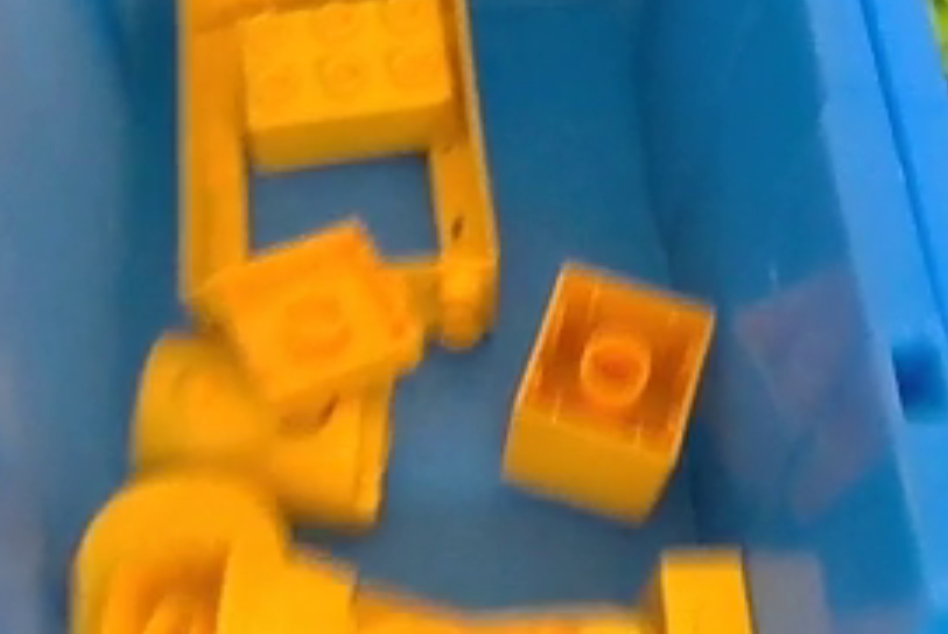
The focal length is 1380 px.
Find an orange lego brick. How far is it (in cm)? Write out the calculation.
Location: (596, 429)
Endpoints: (572, 504), (644, 288)
Size in the image = √((644 − 572)² + (504 − 288)²) = 228 px
Real size ≈ 4.8 cm
Depth = focal length × real size ÷ size in the image = 1380 × 4.8 ÷ 228 = 29.1 cm
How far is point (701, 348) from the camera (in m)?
0.27
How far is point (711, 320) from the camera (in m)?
0.27
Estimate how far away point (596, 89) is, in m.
0.34
